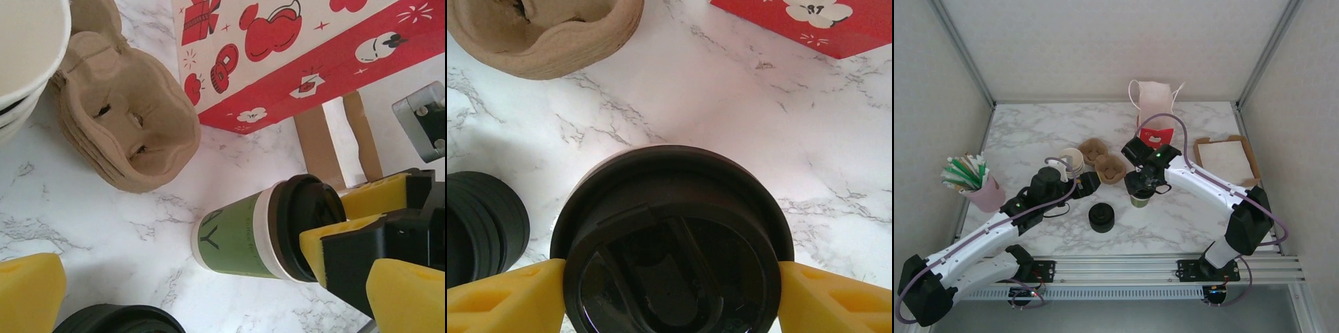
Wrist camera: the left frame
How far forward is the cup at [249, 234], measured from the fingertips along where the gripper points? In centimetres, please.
approximately 12.5 cm

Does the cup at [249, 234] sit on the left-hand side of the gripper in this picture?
no

